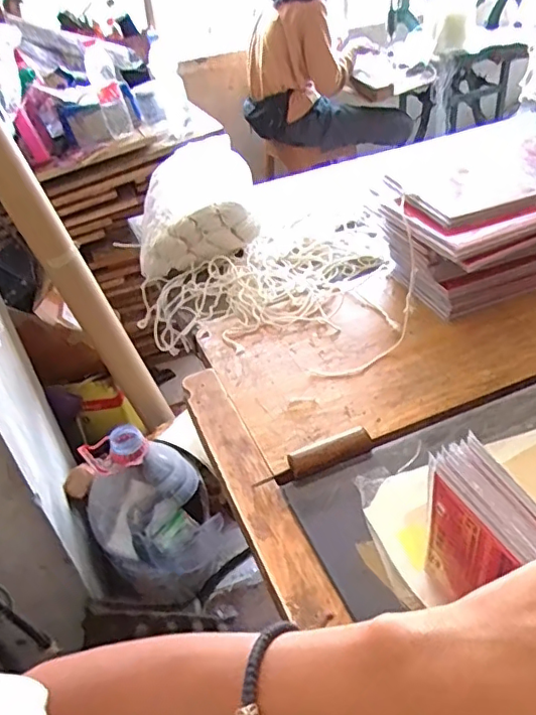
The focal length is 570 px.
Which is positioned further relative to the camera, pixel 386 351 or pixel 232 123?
pixel 232 123

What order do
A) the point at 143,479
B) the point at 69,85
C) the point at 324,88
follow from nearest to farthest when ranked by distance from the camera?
the point at 143,479
the point at 69,85
the point at 324,88

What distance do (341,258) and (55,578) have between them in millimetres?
818

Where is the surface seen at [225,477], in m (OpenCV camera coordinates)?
(-0.033, 0.093, 0.444)

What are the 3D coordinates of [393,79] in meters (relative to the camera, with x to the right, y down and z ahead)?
(0.529, -1.174, 2.422)

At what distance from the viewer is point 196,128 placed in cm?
164.0

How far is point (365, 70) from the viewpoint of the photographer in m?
2.367

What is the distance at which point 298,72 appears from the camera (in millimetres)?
2258

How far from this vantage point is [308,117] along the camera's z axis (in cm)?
235.0

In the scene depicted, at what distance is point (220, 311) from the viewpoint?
64.7cm

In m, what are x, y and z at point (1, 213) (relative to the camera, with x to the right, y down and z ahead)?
(-0.627, -0.338, 1.353)

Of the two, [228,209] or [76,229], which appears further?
[76,229]

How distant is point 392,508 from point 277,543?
3.35 inches

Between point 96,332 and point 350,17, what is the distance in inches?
65.80

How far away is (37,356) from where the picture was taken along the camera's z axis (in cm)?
135.4

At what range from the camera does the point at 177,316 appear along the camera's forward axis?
67.1 centimetres

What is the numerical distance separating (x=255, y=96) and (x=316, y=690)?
2.339 m

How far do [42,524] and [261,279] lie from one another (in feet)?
2.075

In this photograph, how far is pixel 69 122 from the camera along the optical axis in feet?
5.255

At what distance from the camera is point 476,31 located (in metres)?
2.434

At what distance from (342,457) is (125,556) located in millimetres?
874

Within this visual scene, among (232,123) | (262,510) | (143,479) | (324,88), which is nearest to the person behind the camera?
(262,510)

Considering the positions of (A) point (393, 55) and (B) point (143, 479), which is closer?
(B) point (143, 479)
